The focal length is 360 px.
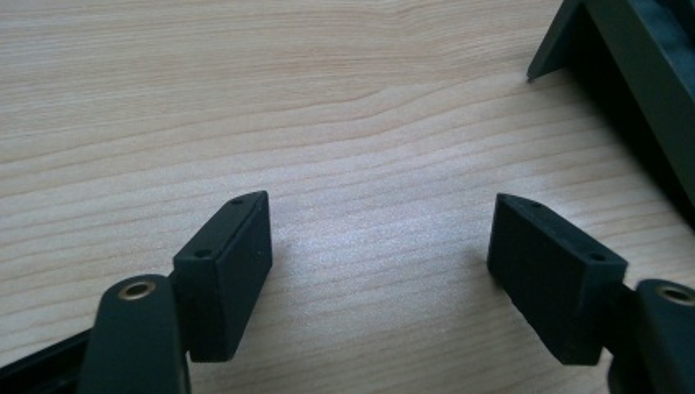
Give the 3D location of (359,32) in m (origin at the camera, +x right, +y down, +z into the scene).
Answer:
(0.005, -0.074, 0.159)

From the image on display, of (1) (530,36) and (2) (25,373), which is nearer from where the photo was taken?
(2) (25,373)

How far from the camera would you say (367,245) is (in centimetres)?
11.1

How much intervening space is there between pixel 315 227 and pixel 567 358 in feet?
0.241

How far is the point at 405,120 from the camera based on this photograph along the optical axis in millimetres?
135

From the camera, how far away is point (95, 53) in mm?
151

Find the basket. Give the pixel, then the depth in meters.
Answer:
(630, 74), 0.110 meters

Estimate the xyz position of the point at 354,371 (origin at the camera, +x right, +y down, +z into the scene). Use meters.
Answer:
(0.002, 0.046, 0.094)

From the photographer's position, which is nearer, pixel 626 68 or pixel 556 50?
pixel 626 68

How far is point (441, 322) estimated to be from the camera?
100 millimetres

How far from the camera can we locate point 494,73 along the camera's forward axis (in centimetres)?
14.8

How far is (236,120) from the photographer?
0.134 metres

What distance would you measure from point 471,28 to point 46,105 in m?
0.179

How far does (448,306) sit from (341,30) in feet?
0.411

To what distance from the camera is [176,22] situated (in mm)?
162

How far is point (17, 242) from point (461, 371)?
0.138 metres

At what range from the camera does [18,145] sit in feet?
0.418

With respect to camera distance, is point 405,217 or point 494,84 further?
point 494,84
